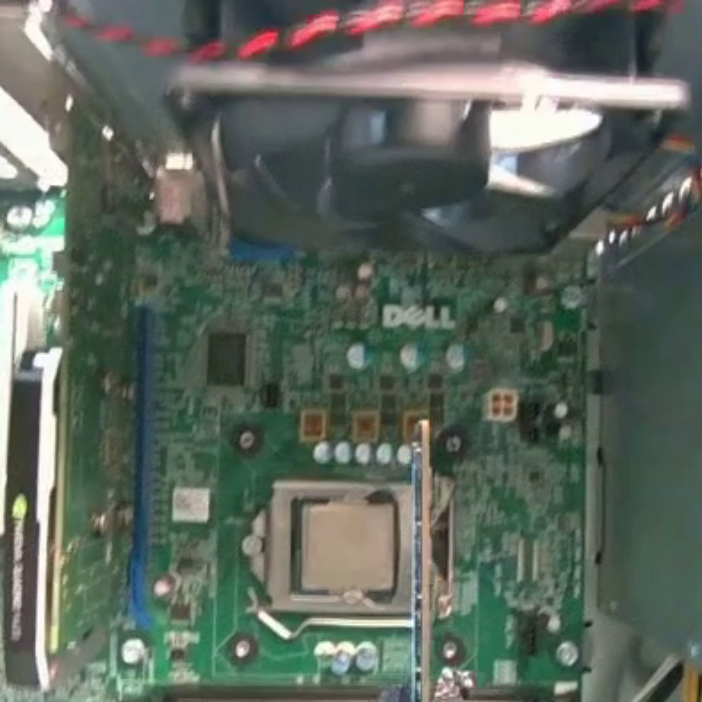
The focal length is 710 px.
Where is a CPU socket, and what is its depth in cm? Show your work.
Location: (335, 556)
Edges: (332, 483), (332, 613)
Size in pixels = 613 - 483 = 130 px
True size ≈ 4.6 cm
Depth = focal length * true size / size in pixels = 710 * 4.6 / 130 = 25.1 cm
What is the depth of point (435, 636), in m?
0.26
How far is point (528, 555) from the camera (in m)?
0.26
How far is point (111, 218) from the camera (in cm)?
21.5
